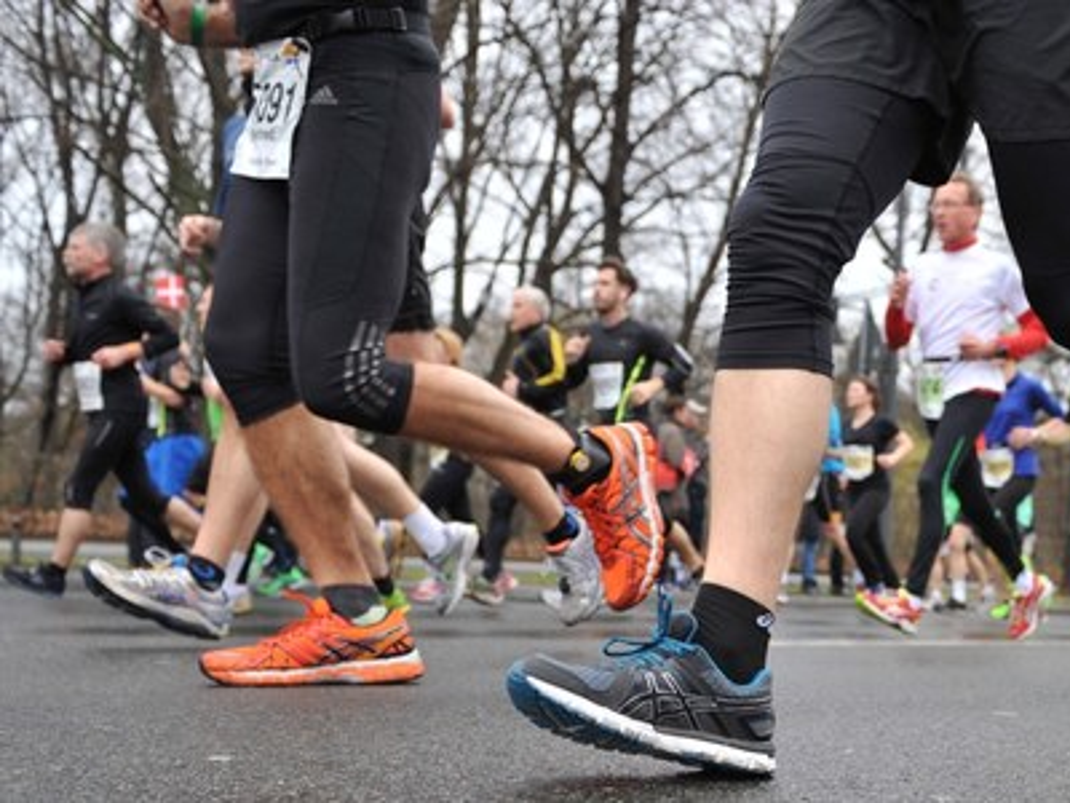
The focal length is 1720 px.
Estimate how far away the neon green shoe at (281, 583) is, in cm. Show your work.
Edge pixels: (260, 592), (308, 578)
Real size across the view: about 31.0 cm
Size in pixels = sqrt((308 - 260)^2 + (592 - 578)^2) = 50 px
Depth = focal length * real size / size in pixels = 1720 * 31.0 / 50 = 1066.4 cm
